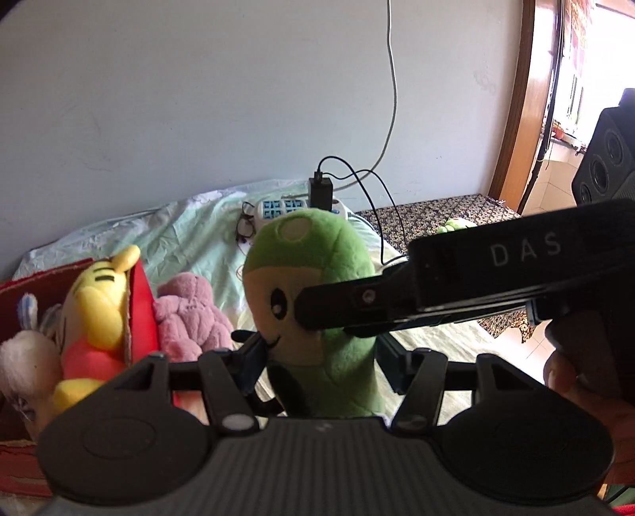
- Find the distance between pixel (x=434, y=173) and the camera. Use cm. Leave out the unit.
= 96.1
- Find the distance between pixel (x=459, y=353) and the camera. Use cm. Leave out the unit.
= 32.6
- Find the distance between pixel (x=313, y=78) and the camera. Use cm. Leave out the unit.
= 58.9
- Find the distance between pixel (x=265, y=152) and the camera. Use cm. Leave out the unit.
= 64.4
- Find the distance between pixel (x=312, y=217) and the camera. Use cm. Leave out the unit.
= 12.6
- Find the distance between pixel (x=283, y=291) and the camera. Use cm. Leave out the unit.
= 11.8
